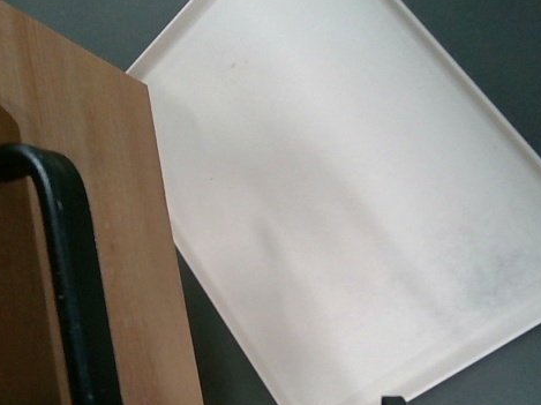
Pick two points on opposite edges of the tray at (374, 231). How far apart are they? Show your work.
True size ≈ 27.3 cm
Edge pixels: (192, 268), (476, 86)
Apparent size = √((476 − 192)² + (268 − 86)²) = 337 px
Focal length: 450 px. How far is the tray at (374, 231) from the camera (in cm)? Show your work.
Depth = focal length × true size / apparent size = 450 × 27.3 / 337 = 36.5 cm
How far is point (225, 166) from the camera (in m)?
0.398
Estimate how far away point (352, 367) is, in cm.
36.2
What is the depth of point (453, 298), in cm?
33.4
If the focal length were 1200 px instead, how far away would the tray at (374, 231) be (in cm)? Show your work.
Depth = focal length × true size / apparent size = 1200 × 27.3 / 337 = 97.2 cm
